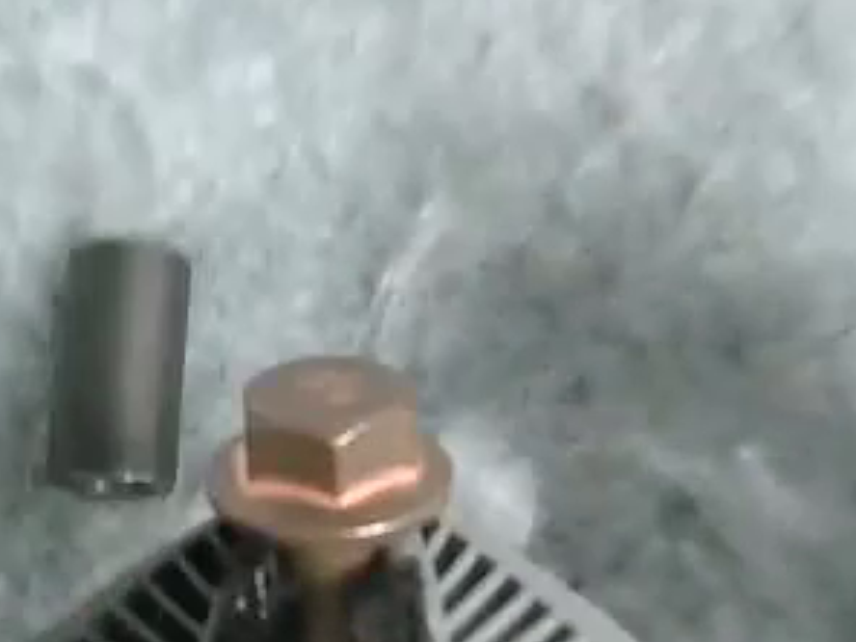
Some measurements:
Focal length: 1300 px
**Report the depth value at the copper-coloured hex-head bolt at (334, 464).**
11.1 cm

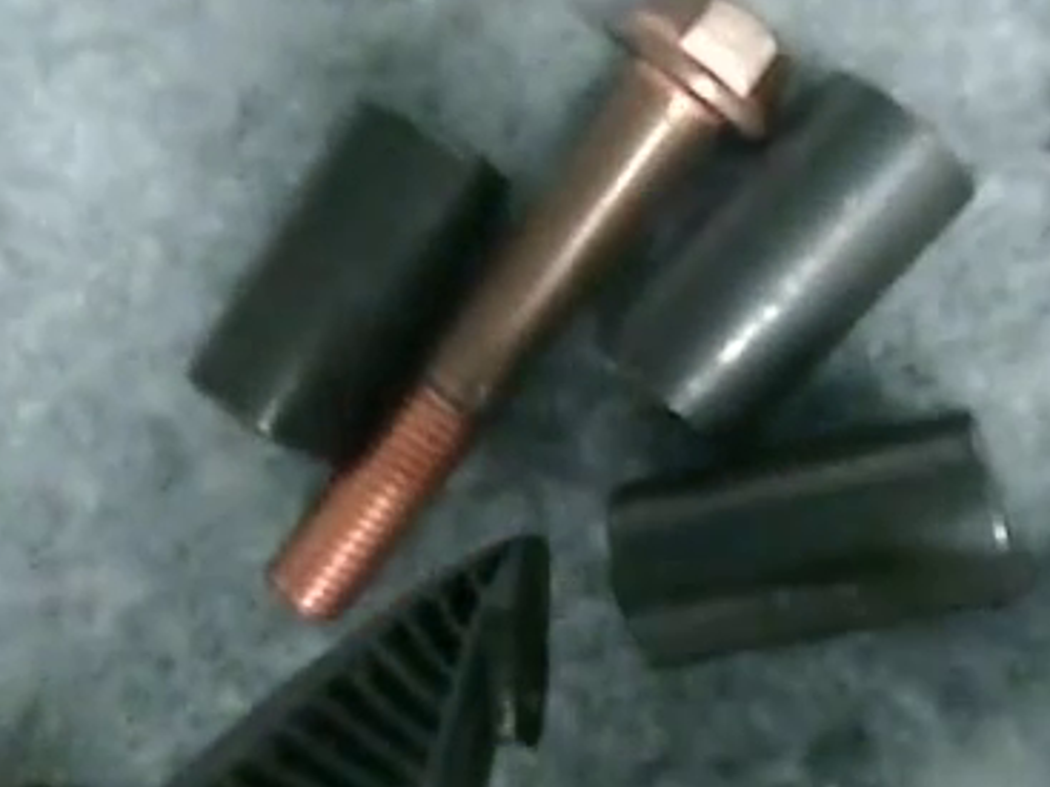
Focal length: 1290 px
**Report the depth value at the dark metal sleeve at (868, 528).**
10.9 cm

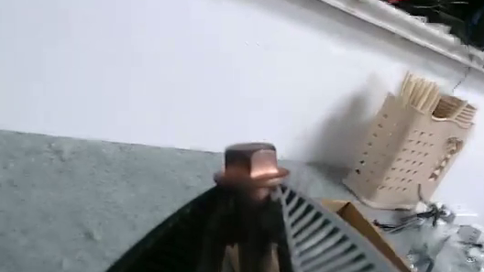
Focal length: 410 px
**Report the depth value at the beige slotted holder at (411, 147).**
55.1 cm

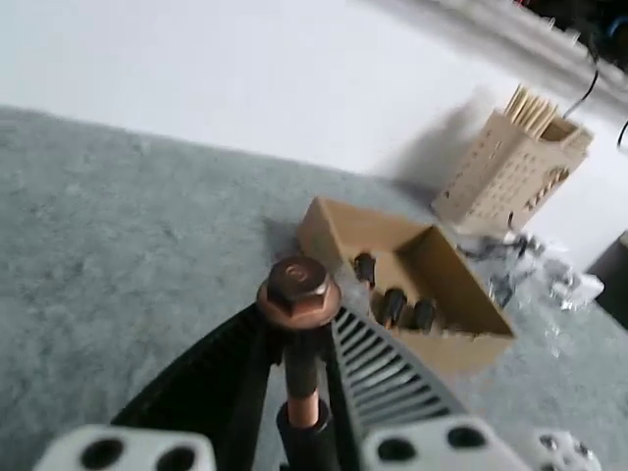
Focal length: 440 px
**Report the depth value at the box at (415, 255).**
46.8 cm

